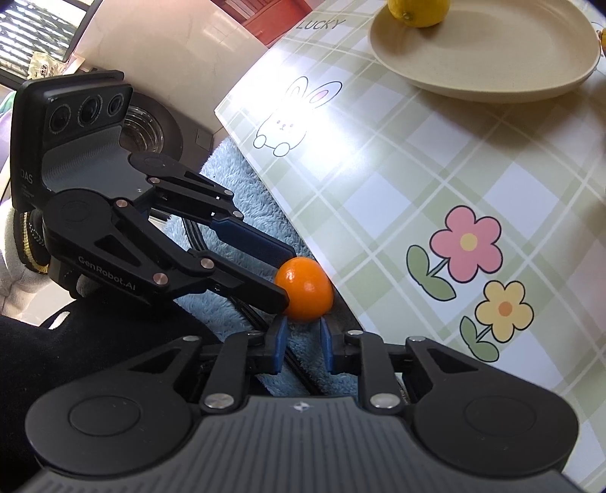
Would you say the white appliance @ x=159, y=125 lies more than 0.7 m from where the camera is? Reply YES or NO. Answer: YES
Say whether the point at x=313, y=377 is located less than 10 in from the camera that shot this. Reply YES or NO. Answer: YES
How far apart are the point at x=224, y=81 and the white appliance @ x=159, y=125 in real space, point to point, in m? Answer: 0.381 m
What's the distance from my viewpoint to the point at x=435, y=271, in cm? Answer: 13.6 cm
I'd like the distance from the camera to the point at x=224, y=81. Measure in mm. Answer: 1164 mm
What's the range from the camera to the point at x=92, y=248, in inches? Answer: 4.0 in
